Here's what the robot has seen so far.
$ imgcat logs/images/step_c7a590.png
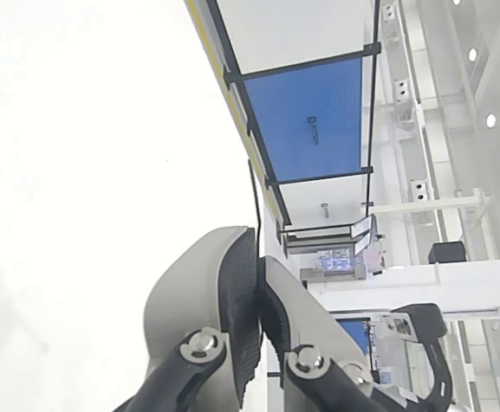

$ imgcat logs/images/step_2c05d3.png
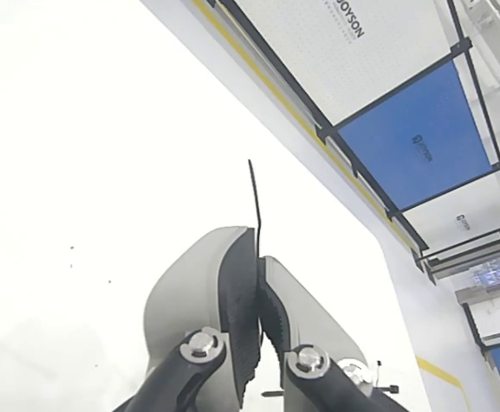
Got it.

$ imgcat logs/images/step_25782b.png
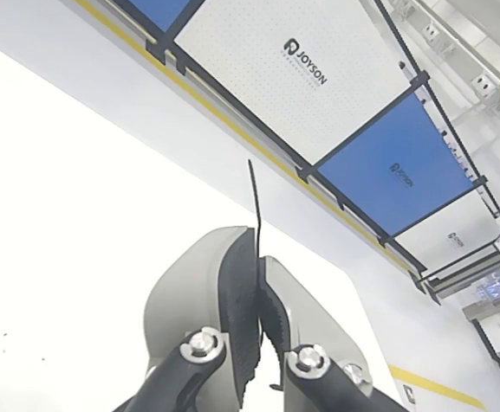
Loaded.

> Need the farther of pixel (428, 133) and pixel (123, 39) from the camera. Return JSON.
{"result": "pixel (428, 133)"}
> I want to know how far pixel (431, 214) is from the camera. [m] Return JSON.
{"result_m": 3.21}
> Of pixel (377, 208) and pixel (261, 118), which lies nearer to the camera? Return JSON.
{"result": "pixel (261, 118)"}
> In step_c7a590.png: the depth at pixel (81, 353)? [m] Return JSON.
{"result_m": 0.22}
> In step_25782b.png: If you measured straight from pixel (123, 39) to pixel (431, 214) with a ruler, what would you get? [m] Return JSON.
{"result_m": 2.58}
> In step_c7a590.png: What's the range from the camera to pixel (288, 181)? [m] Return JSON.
{"result_m": 3.55}
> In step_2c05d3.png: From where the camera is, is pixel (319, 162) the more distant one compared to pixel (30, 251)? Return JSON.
{"result": true}
